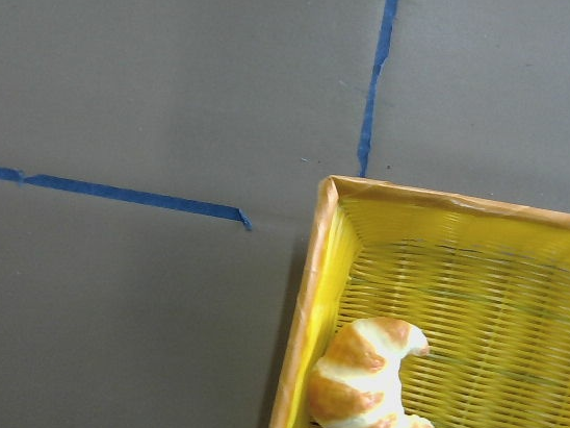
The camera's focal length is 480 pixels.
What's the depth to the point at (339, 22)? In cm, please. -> 39.0 cm
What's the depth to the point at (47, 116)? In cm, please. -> 40.2 cm
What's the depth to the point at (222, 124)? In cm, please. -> 39.1 cm
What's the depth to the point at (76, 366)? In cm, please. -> 38.6 cm
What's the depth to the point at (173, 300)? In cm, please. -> 38.4 cm
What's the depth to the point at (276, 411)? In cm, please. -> 30.0 cm
